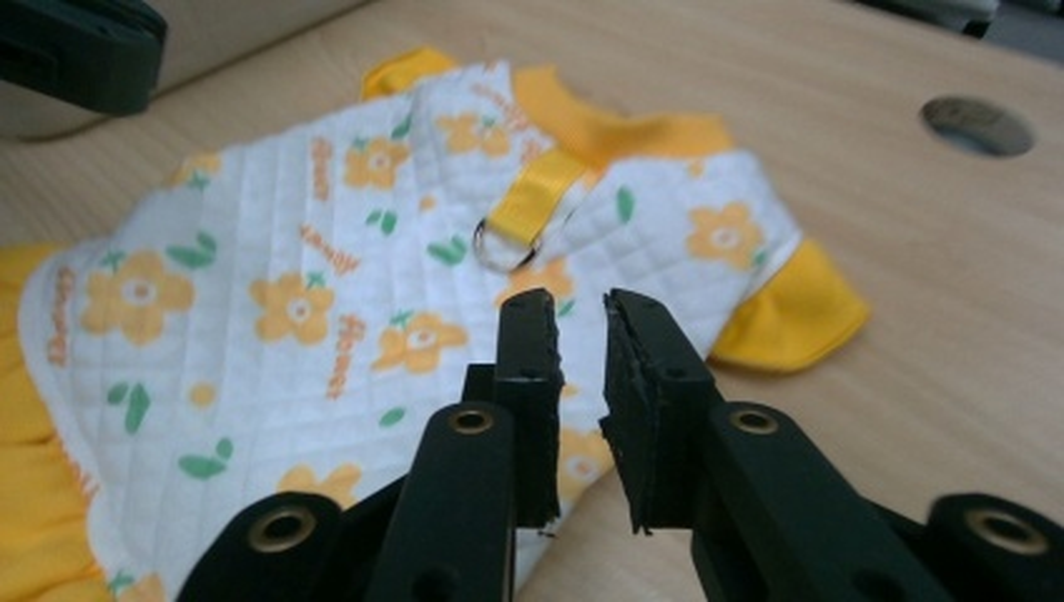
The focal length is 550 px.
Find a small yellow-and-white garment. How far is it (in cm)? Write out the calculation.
Location: (257, 332)
Edge pixels: (66, 446), (774, 196)
Span in the image = sqrt((774 - 66)^2 + (446 - 196)^2) = 751 px
True span ≈ 24.4 cm
Distance = focal length * true span / span in the image = 550 * 24.4 / 751 = 17.9 cm
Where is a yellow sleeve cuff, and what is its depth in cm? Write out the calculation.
Location: (806, 312)
Edge pixels: (758, 295), (820, 357)
Span in the image = sqrt((820 - 758)^2 + (357 - 295)^2) = 88 px
True span ≈ 2.8 cm
Distance = focal length * true span / span in the image = 550 * 2.8 / 88 = 17.5 cm
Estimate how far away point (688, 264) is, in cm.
18.1
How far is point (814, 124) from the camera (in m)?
0.265
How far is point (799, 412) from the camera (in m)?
0.175
